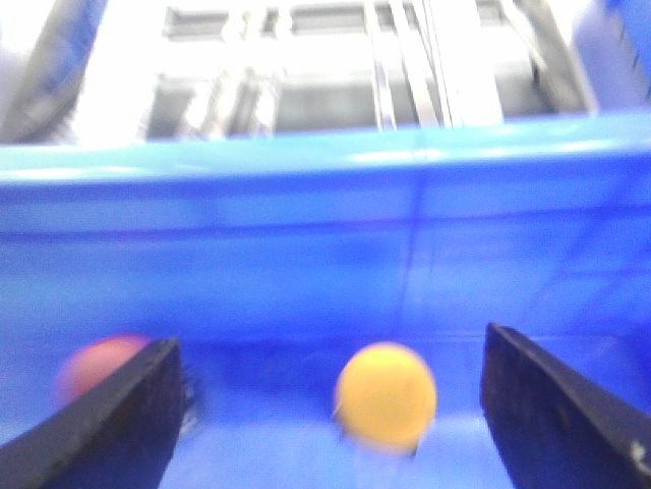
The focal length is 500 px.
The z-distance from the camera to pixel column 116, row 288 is 21 cm.
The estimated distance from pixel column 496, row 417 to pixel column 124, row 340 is 16 cm.
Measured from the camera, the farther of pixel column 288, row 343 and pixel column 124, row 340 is pixel column 288, row 343.
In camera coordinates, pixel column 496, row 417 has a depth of 11 cm.
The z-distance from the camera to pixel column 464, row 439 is 25 cm.
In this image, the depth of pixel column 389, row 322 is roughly 25 cm.
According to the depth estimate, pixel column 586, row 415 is 8 cm from the camera.
